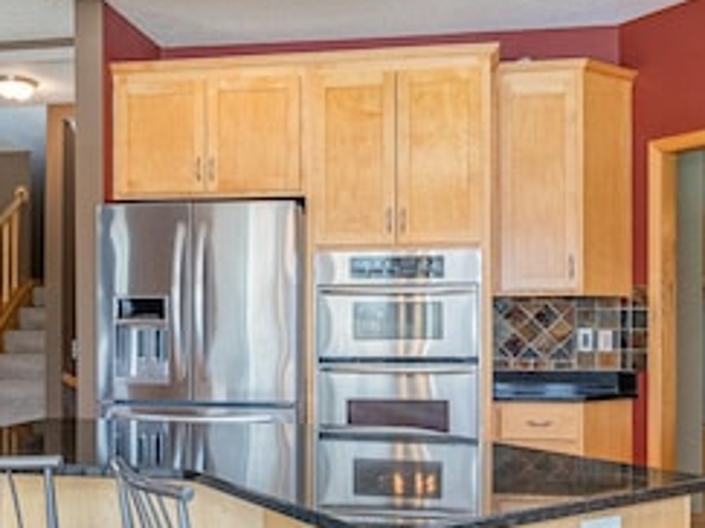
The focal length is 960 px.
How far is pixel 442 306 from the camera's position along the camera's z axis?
14.1ft

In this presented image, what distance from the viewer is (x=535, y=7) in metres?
4.69

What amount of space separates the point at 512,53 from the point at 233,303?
199 cm

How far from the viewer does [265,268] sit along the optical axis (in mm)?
4250

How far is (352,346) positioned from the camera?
4.34 meters

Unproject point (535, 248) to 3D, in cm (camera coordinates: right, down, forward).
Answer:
(87, -7, 462)

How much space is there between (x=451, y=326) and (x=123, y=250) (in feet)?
4.90

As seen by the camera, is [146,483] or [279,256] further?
[279,256]

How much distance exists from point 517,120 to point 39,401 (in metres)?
4.18

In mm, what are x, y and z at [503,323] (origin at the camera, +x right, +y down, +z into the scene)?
(784, 319, 5021)

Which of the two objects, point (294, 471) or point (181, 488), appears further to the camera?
point (294, 471)

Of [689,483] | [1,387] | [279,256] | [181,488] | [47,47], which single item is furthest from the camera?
[1,387]

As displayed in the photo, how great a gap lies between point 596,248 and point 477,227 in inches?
28.4

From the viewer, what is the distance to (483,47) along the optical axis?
4.38 meters

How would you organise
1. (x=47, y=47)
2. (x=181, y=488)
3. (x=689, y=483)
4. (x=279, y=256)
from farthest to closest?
1. (x=47, y=47)
2. (x=279, y=256)
3. (x=689, y=483)
4. (x=181, y=488)

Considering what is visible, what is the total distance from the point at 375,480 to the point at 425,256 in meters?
2.43

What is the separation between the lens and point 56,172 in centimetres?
718

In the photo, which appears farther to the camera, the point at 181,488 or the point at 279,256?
the point at 279,256

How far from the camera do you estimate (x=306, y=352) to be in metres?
4.34

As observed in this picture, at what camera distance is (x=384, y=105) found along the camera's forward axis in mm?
4435

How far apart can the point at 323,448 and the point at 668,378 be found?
9.53 feet

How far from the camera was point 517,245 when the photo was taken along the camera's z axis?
4.63 m

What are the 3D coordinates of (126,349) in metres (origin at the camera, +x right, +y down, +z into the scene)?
(-1.01, 0.39, 4.25)
